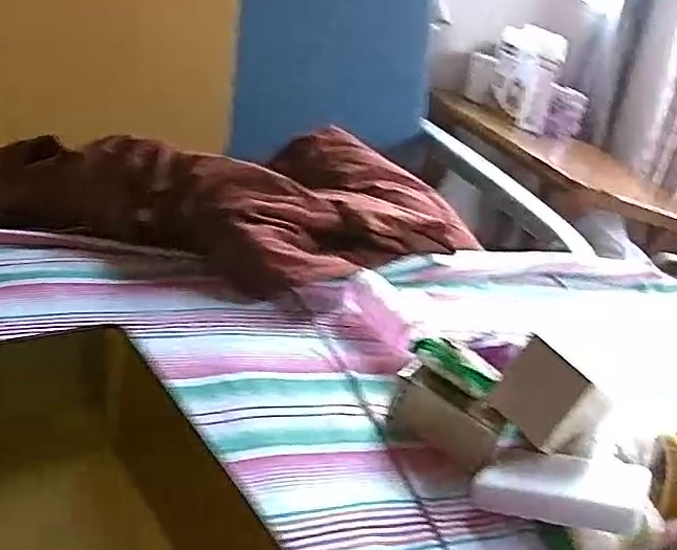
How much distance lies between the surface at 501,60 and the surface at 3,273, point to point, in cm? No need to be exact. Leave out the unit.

133

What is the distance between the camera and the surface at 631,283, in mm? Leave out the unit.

811

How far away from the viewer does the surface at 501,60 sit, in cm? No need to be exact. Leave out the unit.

146

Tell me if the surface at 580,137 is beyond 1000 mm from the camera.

yes

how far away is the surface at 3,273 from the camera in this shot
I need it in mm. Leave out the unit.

423

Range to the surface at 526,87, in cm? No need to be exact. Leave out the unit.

140

